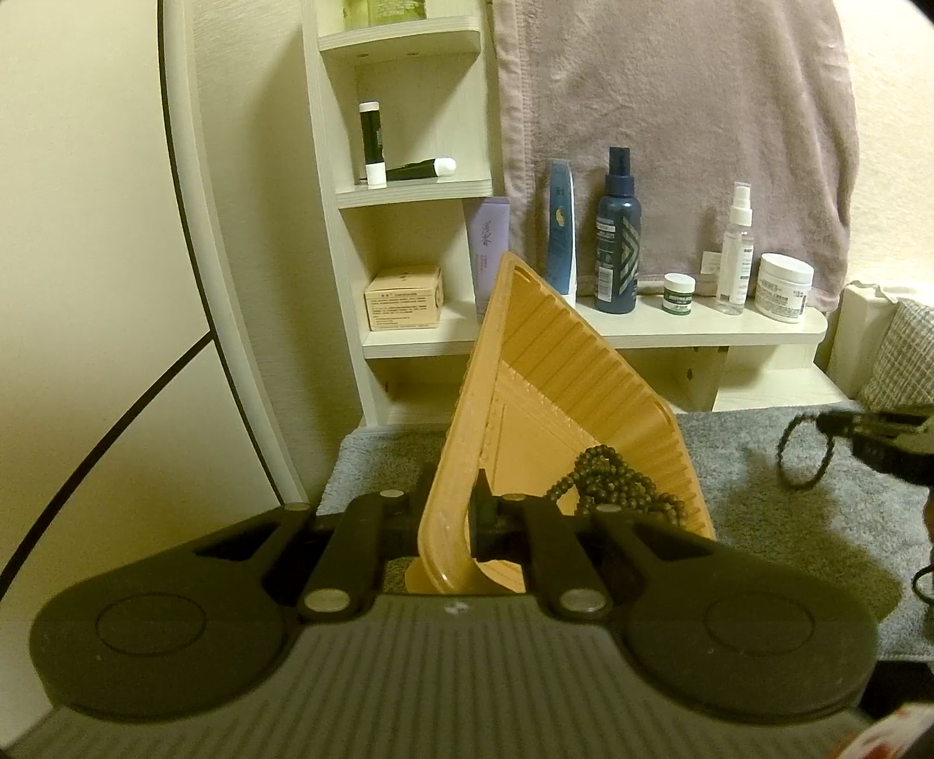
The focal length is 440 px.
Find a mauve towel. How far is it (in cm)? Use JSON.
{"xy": [718, 93], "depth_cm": 30.3}
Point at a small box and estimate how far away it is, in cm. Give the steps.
Position in the image: (403, 296)
Edges: (365, 299), (442, 295)
Size in pixels = √((442 - 365)² + (299 - 295)²) = 77 px
True size ≈ 6.8 cm
Depth = focal length × true size / size in pixels = 440 × 6.8 / 77 = 38.9 cm
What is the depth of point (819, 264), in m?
0.374
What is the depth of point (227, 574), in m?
0.062
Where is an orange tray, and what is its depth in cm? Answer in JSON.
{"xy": [546, 391], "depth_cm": 34.6}
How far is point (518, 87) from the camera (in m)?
0.323
